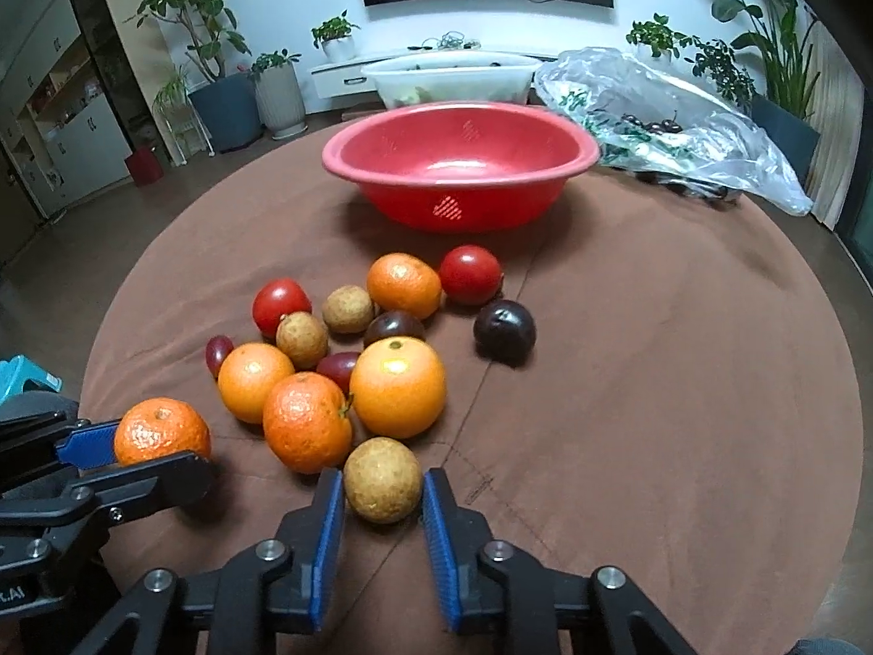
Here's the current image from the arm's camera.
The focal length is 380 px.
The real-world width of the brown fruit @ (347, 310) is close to 26 mm.
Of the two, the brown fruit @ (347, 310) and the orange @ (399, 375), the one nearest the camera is the orange.
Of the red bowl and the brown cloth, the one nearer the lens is the brown cloth.
